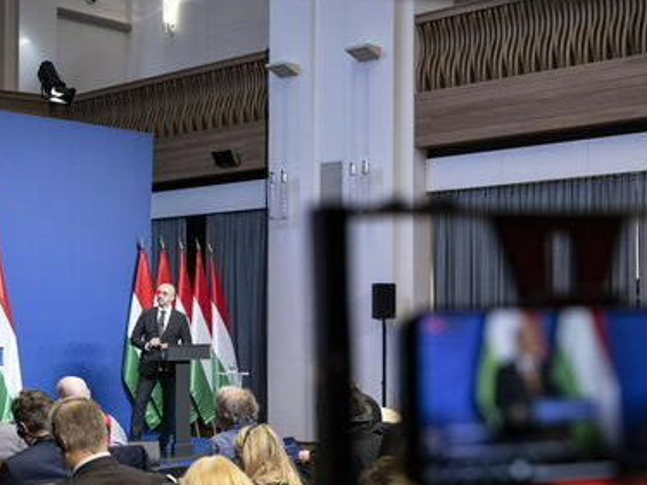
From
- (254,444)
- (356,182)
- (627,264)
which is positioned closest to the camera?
(254,444)

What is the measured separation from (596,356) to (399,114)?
1066 cm

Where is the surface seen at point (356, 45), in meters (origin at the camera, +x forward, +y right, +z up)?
(11.37, 0.32, 1.91)

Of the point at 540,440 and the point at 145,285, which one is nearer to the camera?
the point at 540,440

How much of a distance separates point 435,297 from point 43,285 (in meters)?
3.68

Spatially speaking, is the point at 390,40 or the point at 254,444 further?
the point at 390,40

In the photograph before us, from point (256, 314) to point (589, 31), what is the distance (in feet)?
16.8

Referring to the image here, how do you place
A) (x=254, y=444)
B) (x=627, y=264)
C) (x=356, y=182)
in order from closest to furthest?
(x=254, y=444) < (x=627, y=264) < (x=356, y=182)

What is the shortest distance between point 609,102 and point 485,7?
5.29 ft

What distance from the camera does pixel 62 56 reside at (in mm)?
15013

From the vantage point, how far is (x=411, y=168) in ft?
37.0

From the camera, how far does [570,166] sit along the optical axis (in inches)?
408

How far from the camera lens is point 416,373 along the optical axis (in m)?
0.74

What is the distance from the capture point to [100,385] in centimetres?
1027

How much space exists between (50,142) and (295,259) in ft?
9.70

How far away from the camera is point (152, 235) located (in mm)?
14194

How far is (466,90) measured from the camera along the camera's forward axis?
35.4ft

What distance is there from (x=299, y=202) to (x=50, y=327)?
3.07 meters

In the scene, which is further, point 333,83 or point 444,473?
point 333,83

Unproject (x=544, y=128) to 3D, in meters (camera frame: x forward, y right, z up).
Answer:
(10.16, 1.94, 0.99)

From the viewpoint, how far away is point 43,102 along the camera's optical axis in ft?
40.0

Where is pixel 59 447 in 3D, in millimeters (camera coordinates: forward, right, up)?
(4265, -986, -767)

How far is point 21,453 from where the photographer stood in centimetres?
444
